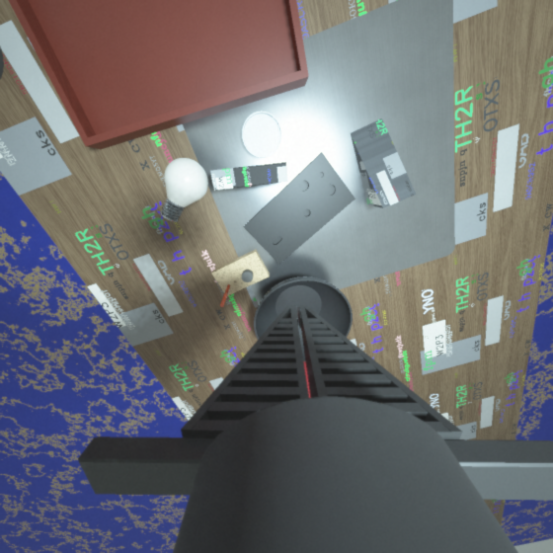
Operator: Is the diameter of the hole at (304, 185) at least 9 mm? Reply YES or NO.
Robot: YES
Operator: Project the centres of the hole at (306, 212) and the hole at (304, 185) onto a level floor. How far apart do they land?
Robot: 40 mm
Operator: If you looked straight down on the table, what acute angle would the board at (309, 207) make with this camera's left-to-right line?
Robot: 42 deg
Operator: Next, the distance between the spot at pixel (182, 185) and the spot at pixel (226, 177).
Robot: 57 mm
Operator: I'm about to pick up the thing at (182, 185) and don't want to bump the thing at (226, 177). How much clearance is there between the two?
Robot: 11 mm
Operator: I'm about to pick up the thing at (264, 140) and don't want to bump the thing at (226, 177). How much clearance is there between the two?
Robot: 11 mm
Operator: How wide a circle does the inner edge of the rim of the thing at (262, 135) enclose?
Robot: 52 mm
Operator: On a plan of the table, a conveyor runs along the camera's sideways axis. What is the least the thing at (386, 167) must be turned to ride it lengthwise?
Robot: 67 deg
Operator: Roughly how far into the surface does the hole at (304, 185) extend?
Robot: 7 mm
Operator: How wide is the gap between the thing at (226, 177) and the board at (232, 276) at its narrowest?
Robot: 98 mm
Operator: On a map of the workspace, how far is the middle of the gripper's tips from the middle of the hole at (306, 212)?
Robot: 54 mm
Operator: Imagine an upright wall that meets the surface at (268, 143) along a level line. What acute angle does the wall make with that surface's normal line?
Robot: 0 deg
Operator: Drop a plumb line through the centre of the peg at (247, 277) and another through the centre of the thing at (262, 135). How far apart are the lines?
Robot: 203 mm
